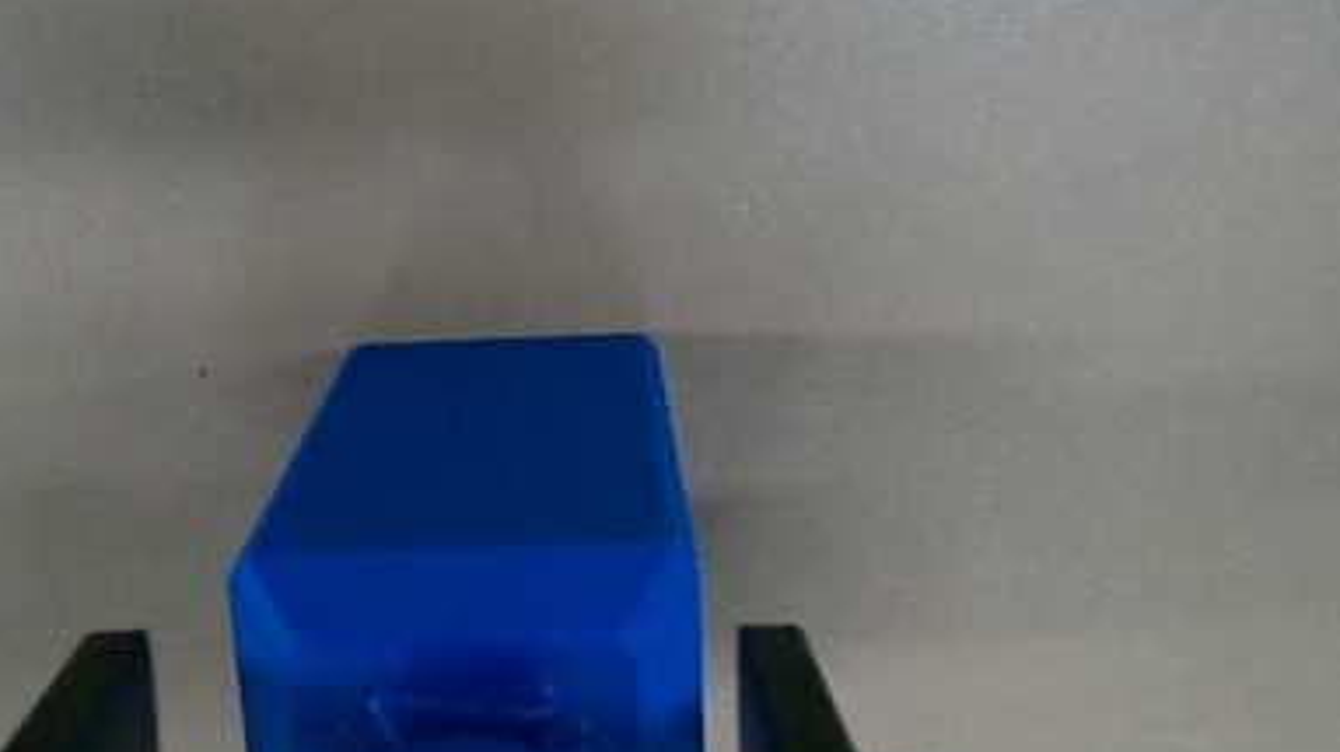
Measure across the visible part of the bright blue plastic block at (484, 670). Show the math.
Actual size: about 4.5 cm
Opposite edges: (242, 681), (700, 661)
Size in the image = sqrt((700 - 242)^2 + (681 - 661)^2) = 458 px
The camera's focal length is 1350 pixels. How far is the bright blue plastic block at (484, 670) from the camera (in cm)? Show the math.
Distance from the camera = focal length * actual size / size in the image = 1350 * 4.5 / 458 = 13.3 cm
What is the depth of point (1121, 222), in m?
0.188
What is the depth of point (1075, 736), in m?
0.201
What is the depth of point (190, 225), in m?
0.191
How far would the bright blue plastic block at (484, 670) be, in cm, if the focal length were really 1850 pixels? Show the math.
Distance from the camera = focal length * actual size / size in the image = 1850 * 4.5 / 458 = 18.2 cm
